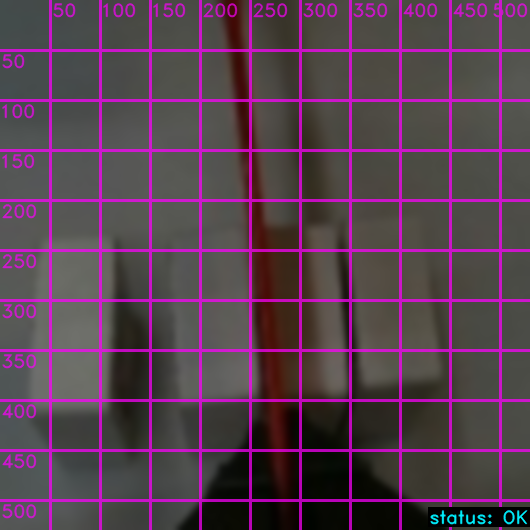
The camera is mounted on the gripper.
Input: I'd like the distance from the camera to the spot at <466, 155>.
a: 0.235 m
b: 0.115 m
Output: a
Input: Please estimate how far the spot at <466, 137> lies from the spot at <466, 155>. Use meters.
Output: 0.005 m
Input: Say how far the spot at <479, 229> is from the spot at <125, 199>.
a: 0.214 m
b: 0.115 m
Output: b
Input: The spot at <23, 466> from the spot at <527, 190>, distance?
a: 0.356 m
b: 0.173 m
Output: b
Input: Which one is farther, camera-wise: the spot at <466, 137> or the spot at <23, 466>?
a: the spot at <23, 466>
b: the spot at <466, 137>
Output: b
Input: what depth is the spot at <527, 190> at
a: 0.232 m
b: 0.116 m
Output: a
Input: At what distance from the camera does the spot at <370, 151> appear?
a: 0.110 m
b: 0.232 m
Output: b
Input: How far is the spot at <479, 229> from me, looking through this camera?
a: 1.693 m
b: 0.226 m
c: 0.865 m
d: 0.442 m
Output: b
